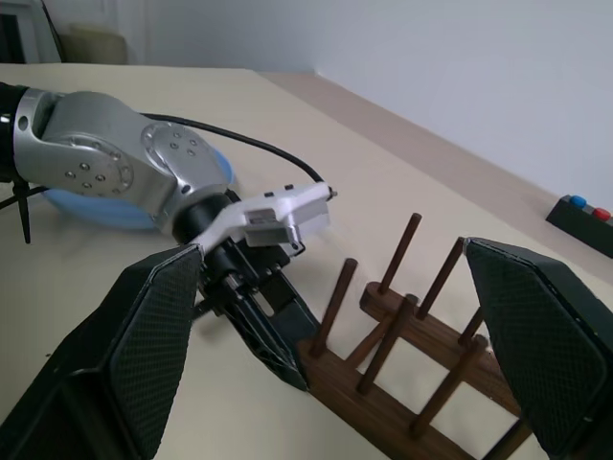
Q: From where this photo was taken, how far away is the surface at x=53, y=140?
1. 83.8 cm
2. 42.1 cm
3. 21.2 cm
A: 3
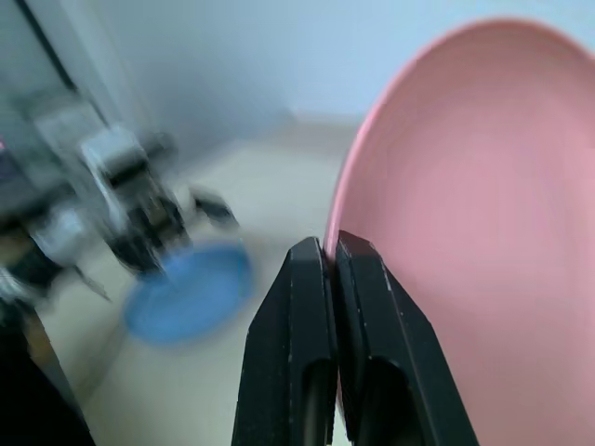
Q: From where this photo was taken, how far away is the surface at x=567, y=328?
1. 14.2 cm
2. 20.2 cm
3. 28.7 cm
A: 1
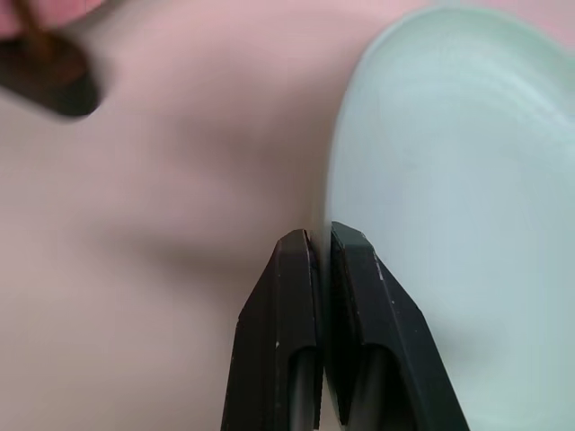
Q: From where this photo was taken, how far away is the surface at x=260, y=291?
1. 3.8 cm
2. 6.9 cm
A: 2
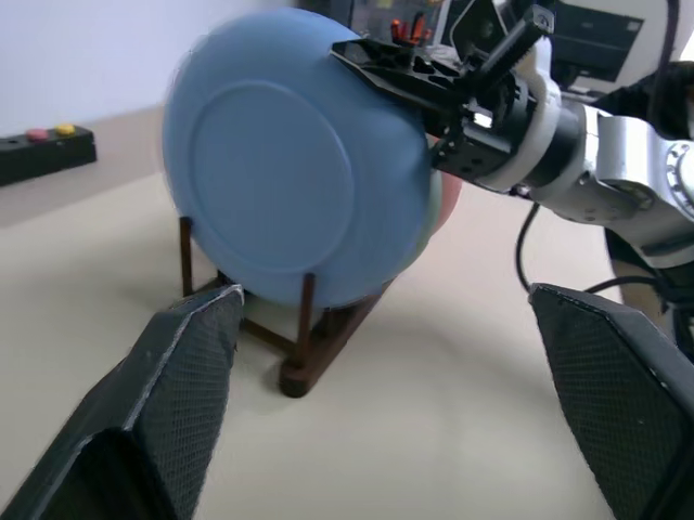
Q: From where this photo was taken, how far away is the surface at x=330, y=242?
1. 17.0 cm
2. 25.2 cm
3. 11.5 cm
4. 7.7 cm
A: 2
